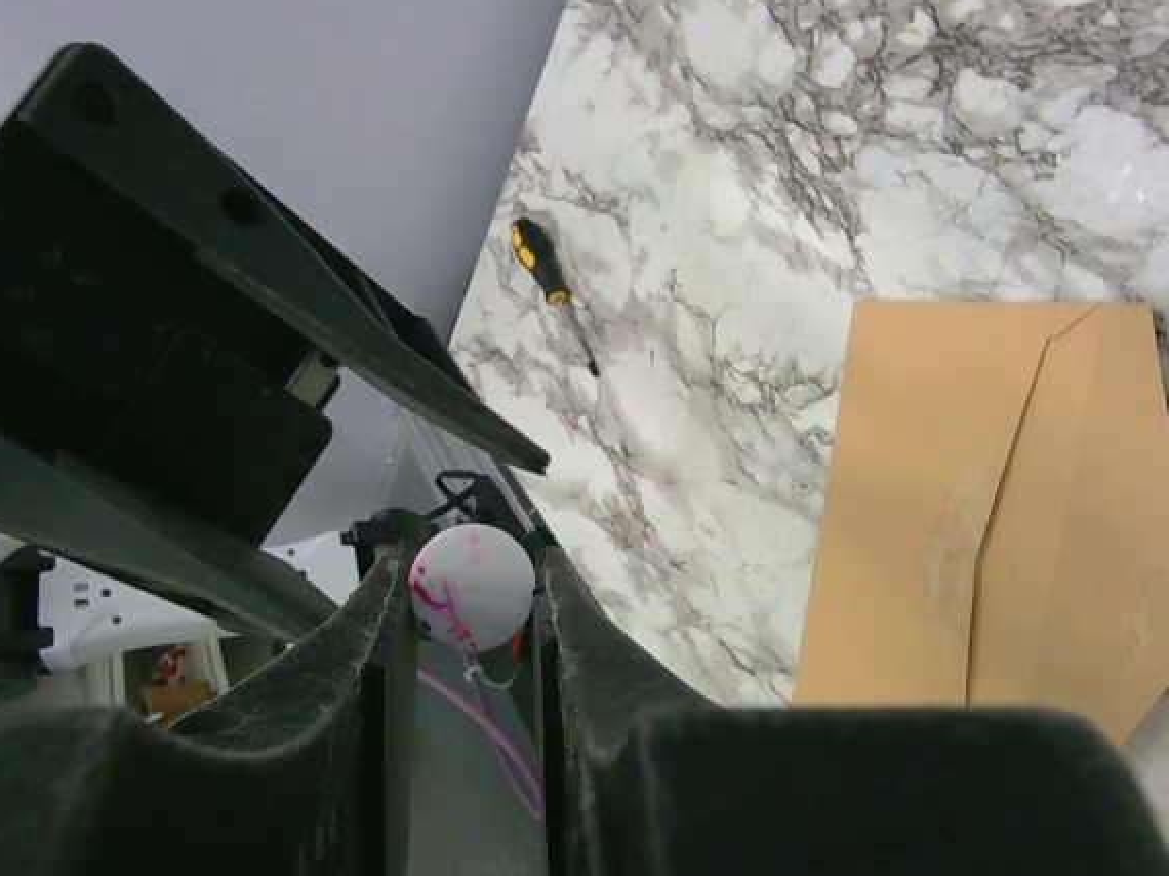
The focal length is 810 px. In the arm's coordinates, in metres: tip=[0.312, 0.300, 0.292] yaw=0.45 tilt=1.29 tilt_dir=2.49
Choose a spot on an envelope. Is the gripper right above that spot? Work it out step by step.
Envelope: pixel (993, 561)
Spot straight below the gripper: (1132, 560)
Offset right in the image ≈ -0.051 m
Offset up in the image ≈ 0.002 m
Image right, in the arm's axes = (cos(yaw), sin(yaw)) = (cos(0.45), sin(0.45)) = (0.900, 0.435)
Image up, in the arm's axes = (-sin(yaw), cos(yaw)) = (-0.435, 0.900)
Move = offset right * image right + offset up * image up = -0.051 * (0.900, 0.435) + 0.002 * (-0.435, 0.900) = (-0.047, -0.020) m
Goal = tip + move = (0.312, 0.300) + (-0.047, -0.020) = (0.265, 0.280) m
Length of the move = sqrt((-0.047)^2 + (-0.020)^2) = 0.051 m
Lined up (within 0.02 m)? 0.051 >= 0.02, so no
